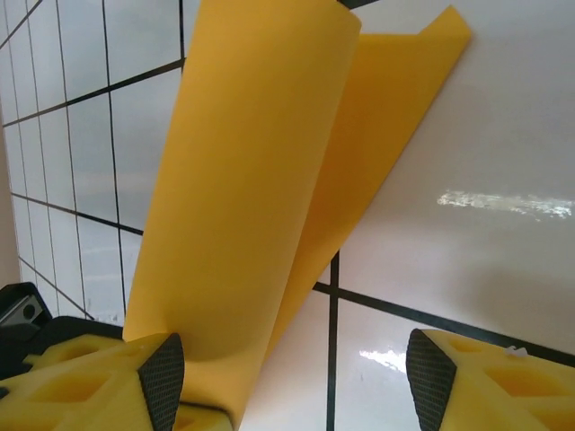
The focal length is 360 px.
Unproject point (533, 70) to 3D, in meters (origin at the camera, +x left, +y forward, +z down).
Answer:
(-0.060, 0.085, -0.036)

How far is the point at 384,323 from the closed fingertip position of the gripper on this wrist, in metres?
0.04

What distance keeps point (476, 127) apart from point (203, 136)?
0.07 meters

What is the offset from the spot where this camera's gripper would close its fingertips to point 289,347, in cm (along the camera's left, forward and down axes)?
(0.1, 6.2, 2.2)

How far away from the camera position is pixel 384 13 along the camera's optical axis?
108 mm

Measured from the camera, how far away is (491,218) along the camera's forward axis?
0.10 meters

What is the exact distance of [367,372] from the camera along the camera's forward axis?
0.422ft

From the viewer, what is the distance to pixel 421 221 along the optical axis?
108mm

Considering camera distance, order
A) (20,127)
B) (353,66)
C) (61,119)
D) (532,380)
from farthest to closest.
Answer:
(20,127)
(61,119)
(353,66)
(532,380)

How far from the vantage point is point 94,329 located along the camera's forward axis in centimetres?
12.7

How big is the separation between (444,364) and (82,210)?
0.34 metres

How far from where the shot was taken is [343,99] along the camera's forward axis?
0.12 m

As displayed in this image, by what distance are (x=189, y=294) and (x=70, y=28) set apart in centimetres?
30.9

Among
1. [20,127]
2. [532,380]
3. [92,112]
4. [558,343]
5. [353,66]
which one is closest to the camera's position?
[532,380]

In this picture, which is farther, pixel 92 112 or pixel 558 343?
pixel 92 112

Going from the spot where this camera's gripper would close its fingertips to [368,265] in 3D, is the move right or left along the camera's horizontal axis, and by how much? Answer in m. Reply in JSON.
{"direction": "right", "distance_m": 0.026}

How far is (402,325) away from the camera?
11.7cm

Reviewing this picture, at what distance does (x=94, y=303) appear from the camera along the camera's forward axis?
327 millimetres

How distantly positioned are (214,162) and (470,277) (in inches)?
3.05

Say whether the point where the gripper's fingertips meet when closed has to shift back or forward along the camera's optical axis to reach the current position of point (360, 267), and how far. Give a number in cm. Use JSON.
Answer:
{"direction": "forward", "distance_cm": 3.2}

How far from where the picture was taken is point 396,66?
0.350 ft

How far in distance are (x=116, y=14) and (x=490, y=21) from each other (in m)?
0.23

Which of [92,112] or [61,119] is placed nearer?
[92,112]

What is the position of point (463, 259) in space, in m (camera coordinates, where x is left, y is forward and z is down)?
(-0.051, 0.101, 0.011)

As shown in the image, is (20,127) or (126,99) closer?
(126,99)

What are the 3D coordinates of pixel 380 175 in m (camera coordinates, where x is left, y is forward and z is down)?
(-0.030, 0.116, -0.014)

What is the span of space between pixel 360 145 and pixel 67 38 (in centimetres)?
30.6
